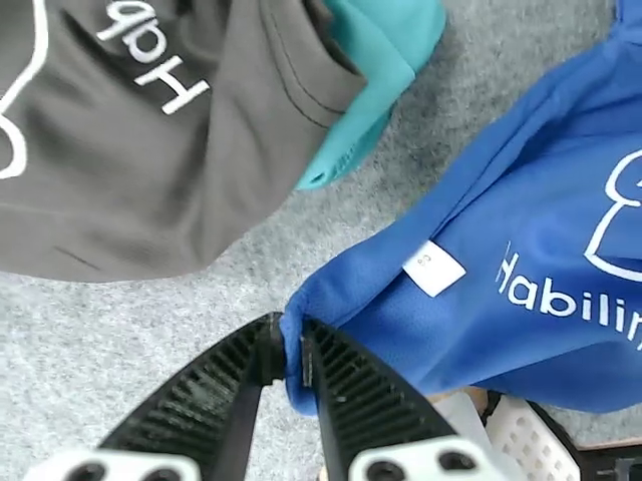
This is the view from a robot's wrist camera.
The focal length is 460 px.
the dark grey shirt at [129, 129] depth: 15 cm
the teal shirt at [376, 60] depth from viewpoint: 16 cm
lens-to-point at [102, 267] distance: 18 cm
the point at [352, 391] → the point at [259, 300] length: 15 cm
